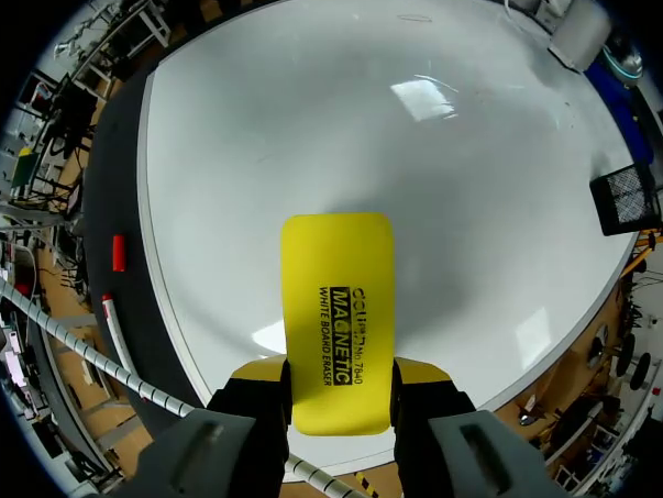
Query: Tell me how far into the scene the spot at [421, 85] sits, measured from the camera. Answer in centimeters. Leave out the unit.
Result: 16.2
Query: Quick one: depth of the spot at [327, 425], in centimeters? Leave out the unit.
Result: 8.2
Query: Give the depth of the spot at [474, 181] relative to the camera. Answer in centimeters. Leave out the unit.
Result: 15.0
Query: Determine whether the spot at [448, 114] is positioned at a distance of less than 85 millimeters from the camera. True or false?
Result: false
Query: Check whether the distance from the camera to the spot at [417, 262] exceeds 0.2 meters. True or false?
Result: false
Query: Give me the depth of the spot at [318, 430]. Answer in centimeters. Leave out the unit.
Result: 8.1
